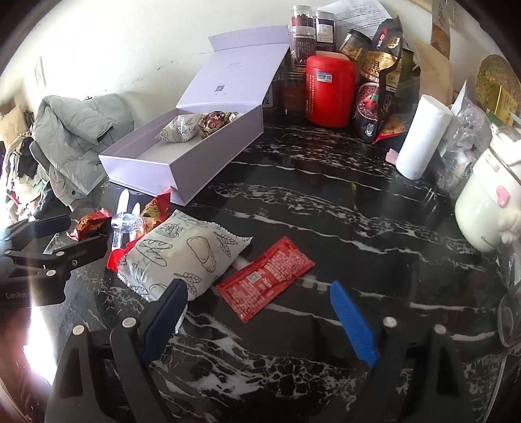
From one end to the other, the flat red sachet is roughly 76 mm.
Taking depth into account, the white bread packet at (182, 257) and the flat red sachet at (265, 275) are 66 mm apart.
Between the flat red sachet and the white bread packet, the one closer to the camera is the white bread packet.
